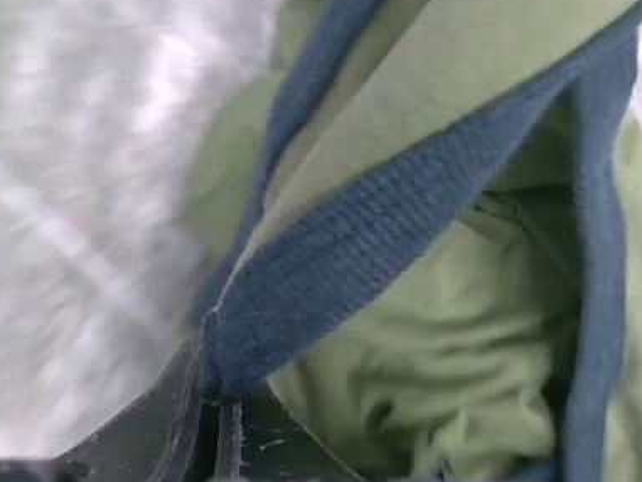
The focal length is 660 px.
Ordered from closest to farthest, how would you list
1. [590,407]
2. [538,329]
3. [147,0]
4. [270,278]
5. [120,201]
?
[270,278], [590,407], [538,329], [120,201], [147,0]

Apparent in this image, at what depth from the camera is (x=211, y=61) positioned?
0.956ft

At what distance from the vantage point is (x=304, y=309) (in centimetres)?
10.5

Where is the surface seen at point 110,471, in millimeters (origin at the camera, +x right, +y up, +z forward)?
(-24, -26, 72)

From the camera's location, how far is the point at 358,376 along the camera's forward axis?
0.250 metres

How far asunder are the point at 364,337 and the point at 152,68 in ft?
0.476

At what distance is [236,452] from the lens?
0.082m

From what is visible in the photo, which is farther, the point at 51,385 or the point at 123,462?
the point at 51,385

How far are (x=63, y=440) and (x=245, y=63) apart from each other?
0.177 metres

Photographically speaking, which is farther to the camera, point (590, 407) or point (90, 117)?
point (90, 117)

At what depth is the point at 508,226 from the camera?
9.69 inches

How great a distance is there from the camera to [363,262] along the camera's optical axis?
10.1cm

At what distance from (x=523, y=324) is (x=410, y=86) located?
0.544 feet

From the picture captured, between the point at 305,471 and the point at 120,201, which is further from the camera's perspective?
the point at 120,201

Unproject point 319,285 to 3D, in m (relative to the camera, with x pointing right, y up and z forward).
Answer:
(0.000, -0.007, 0.103)

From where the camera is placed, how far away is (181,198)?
271mm

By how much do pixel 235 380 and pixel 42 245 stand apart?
167 millimetres

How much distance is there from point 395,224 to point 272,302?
23 mm

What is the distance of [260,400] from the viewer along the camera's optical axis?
10.4 cm

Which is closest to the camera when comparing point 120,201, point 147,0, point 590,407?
point 590,407

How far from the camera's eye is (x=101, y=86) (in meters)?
0.271

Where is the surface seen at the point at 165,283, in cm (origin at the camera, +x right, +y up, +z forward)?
(-6.2, -1.7, 26.0)

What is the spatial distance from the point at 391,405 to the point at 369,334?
0.029 metres
